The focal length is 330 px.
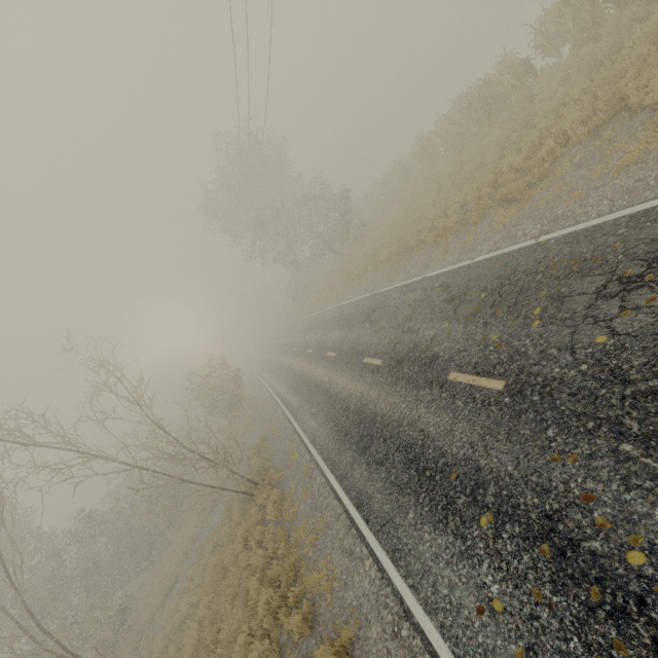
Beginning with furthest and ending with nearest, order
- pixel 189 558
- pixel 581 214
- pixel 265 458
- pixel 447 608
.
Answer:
1. pixel 189 558
2. pixel 265 458
3. pixel 581 214
4. pixel 447 608

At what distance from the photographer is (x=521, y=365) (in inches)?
218

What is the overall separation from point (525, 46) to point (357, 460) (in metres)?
28.8

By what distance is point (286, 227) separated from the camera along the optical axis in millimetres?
26641

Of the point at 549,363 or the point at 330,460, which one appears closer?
the point at 549,363

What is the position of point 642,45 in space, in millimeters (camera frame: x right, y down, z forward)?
(7679, -6948, 8070)

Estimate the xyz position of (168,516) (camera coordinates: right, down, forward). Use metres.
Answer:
(-11.91, 13.88, 24.34)

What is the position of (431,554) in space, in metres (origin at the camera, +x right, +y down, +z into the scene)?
(1.57, 3.46, 5.05)

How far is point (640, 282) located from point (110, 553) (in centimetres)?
3174

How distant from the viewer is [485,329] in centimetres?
691

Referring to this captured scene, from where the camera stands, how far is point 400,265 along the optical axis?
15.6m

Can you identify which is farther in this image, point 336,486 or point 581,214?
point 336,486

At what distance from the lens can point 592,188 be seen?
7008mm

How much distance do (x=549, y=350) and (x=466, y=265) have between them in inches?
190

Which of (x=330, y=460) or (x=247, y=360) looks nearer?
(x=330, y=460)

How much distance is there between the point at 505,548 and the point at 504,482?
0.81 metres

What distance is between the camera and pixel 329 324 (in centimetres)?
2025

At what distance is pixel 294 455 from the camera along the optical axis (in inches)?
513

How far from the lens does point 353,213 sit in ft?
91.2

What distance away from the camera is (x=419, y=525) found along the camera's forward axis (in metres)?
5.54

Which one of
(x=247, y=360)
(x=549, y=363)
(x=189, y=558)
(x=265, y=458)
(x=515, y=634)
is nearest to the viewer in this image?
(x=515, y=634)
